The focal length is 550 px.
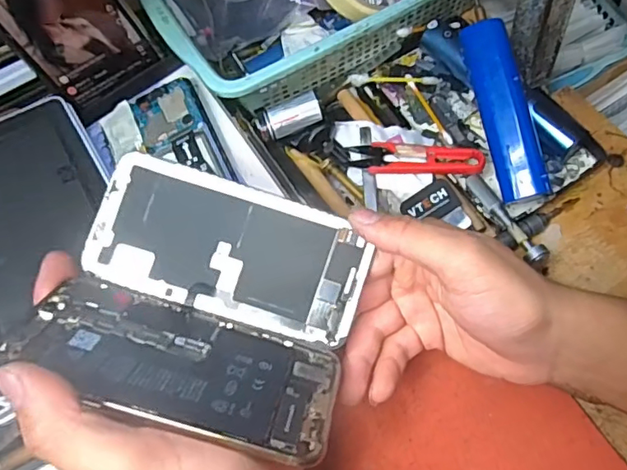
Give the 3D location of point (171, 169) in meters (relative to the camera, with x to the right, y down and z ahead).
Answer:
(-0.073, -0.036, 0.300)

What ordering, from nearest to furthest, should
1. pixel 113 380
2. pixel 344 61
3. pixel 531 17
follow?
1. pixel 113 380
2. pixel 531 17
3. pixel 344 61

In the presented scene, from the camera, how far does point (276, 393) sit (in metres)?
0.27

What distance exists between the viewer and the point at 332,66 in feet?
1.36

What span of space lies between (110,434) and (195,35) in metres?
0.33

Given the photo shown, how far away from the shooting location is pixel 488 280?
0.818 feet

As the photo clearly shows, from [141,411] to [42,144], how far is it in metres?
0.23

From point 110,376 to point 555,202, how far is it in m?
0.30

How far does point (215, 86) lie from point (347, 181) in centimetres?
11.4

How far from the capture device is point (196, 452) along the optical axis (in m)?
0.23

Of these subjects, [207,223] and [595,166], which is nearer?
[207,223]

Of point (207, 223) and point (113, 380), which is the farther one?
point (207, 223)

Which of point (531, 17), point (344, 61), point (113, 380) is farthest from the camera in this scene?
point (344, 61)

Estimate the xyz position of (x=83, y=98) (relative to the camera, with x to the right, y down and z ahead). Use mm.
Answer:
(-164, -101, 417)

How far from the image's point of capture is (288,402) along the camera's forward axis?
0.865 feet

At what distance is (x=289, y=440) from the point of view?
0.809 ft

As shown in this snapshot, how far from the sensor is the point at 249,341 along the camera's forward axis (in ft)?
0.96

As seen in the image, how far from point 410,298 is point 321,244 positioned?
6.3 cm

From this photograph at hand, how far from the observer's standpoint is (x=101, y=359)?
25.9cm

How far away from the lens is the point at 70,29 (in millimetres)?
387

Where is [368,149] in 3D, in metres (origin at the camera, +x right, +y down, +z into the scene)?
(0.041, -0.064, 0.401)

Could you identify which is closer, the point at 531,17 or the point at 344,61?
the point at 531,17

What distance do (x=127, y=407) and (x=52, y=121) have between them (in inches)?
9.29
